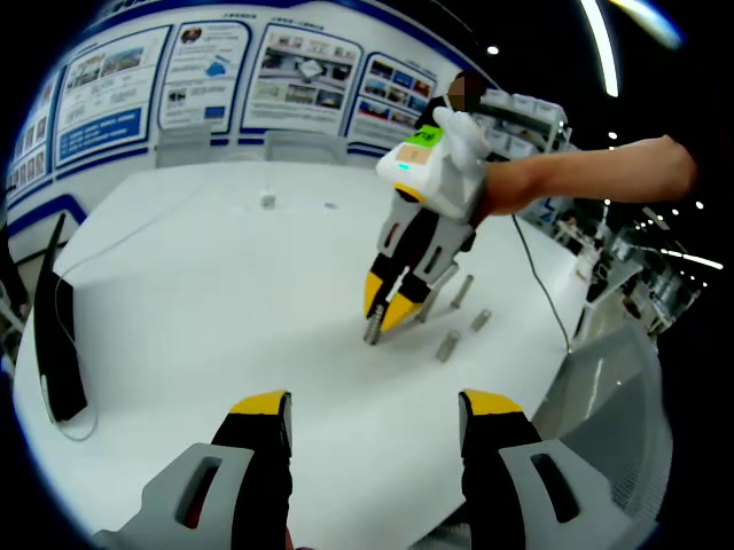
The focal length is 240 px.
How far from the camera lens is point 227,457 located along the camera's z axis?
4.7cm

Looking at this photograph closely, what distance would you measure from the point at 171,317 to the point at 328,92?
7.572 feet

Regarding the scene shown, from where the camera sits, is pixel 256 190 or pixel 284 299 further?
pixel 256 190

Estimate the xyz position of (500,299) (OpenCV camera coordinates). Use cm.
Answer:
(25.6, 3.7, 43.1)

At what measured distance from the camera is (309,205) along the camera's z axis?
56.2 cm

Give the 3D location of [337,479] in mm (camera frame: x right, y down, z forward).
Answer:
(-25, 152, 139)

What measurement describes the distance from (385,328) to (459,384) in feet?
0.364

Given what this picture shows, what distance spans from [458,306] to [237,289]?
1.049 ft

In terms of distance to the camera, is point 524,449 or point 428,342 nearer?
point 524,449

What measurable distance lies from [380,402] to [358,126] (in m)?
2.512

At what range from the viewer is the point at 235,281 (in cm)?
28.5

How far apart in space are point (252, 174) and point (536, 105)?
2710 mm

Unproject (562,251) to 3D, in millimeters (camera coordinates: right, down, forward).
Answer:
(1227, -189, 1195)

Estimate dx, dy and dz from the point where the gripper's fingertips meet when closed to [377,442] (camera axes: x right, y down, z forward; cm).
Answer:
(0.3, 7.9, 5.9)

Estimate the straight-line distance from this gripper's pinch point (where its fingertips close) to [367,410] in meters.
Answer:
0.102

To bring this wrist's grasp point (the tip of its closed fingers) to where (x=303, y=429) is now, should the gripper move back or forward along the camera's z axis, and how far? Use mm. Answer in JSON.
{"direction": "forward", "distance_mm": 53}

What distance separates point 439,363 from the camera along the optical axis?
0.266 m

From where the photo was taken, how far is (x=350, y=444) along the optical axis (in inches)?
6.61

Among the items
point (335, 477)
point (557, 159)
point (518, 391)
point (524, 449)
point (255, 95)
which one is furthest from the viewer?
point (255, 95)

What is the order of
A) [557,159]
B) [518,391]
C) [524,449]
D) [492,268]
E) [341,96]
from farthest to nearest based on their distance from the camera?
[341,96] > [492,268] > [518,391] > [557,159] > [524,449]

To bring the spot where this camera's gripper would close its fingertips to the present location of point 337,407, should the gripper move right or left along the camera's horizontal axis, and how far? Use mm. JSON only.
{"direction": "left", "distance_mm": 33}

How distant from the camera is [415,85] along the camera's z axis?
2006 mm

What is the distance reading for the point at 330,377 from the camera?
0.218 meters

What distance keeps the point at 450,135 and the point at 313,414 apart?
23.6 centimetres

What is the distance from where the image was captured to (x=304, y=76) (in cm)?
148.3

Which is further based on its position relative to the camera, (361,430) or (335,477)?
(361,430)

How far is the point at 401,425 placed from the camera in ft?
0.631
